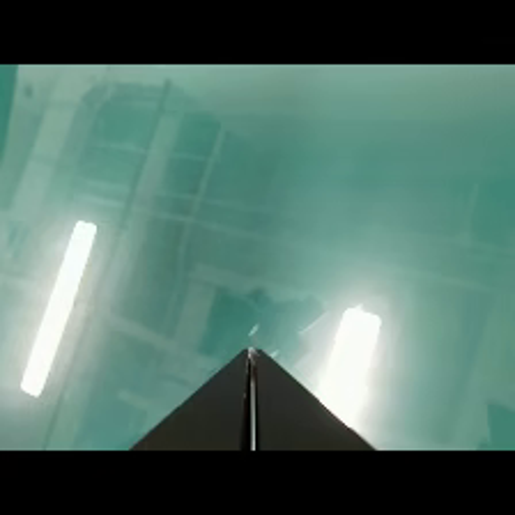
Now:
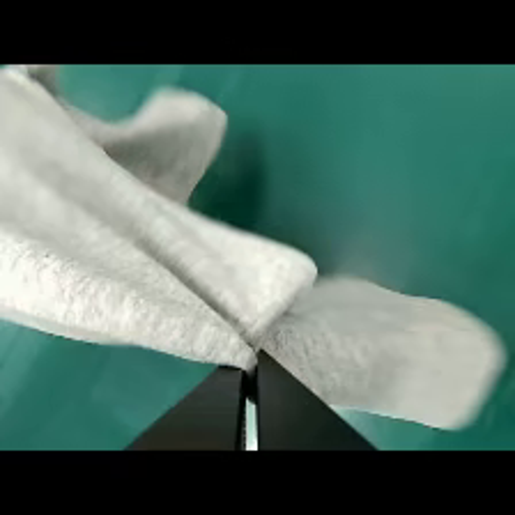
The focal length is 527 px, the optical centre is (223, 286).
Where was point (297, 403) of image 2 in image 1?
on the gripper
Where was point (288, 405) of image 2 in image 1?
on the gripper
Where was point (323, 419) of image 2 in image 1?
on the gripper
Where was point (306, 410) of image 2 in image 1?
on the gripper
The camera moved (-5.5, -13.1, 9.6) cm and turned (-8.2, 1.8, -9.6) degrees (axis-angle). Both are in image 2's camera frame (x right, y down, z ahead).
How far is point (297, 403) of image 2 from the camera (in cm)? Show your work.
Same point in image 1: it moves with the camera, so can't triangulate
Depth by eye ≈ 12.6 cm
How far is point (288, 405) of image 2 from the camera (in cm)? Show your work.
Same point in image 1: it moves with the camera, so can't triangulate
Depth by eye ≈ 12.5 cm
